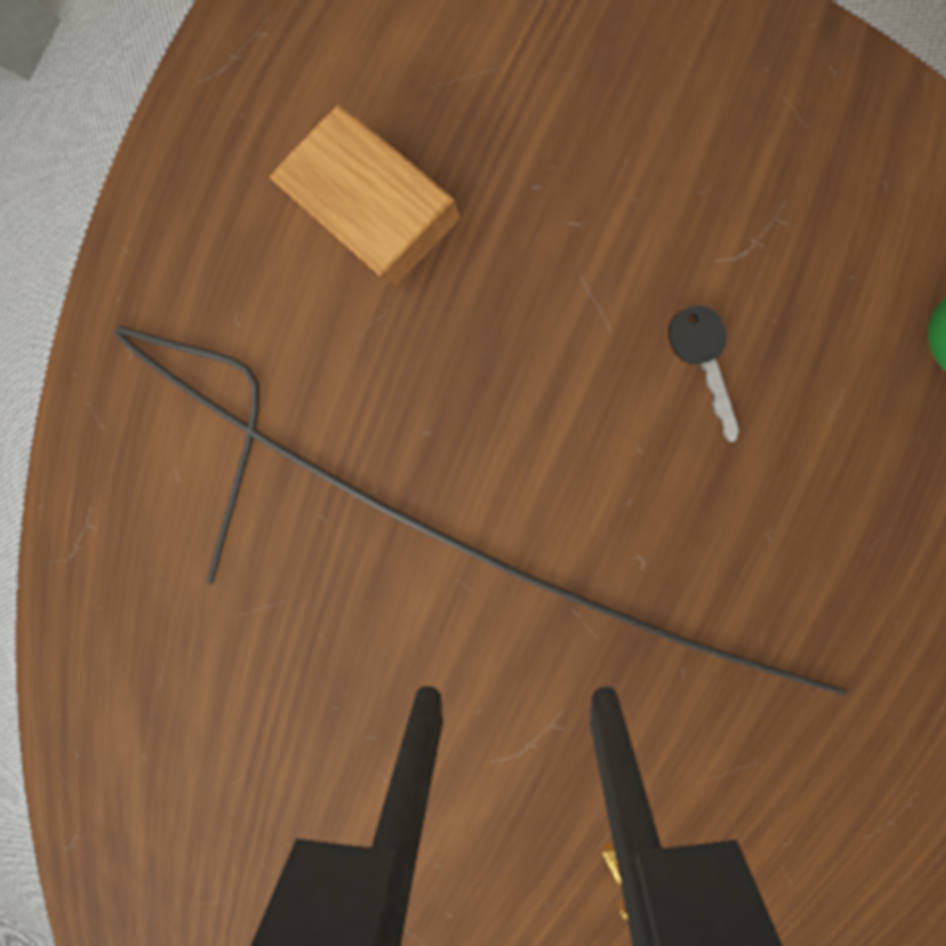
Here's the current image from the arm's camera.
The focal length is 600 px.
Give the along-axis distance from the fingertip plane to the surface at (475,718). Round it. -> 9 cm
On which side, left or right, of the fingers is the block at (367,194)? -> left
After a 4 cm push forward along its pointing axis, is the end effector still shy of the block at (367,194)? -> yes
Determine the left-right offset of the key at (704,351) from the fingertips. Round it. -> 7 cm to the right
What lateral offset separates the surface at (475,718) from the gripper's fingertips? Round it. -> 2 cm to the left
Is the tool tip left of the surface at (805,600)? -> yes
